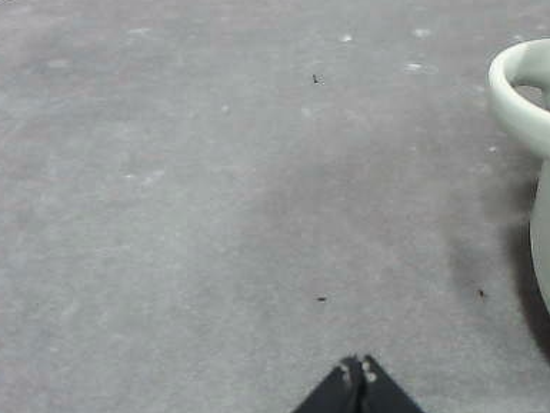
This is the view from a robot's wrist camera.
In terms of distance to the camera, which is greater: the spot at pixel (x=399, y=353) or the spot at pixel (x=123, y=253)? The spot at pixel (x=123, y=253)
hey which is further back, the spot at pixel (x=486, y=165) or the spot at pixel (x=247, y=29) The spot at pixel (x=247, y=29)
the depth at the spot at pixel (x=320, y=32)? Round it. 58 cm
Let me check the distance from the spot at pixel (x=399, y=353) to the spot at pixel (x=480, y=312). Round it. 4 cm
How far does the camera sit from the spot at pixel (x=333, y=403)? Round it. 10 cm
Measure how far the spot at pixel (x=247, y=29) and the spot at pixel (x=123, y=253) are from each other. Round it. 32 cm
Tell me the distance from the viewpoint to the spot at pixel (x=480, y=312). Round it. 28 cm
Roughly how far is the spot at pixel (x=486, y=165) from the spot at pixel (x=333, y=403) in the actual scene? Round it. 30 cm
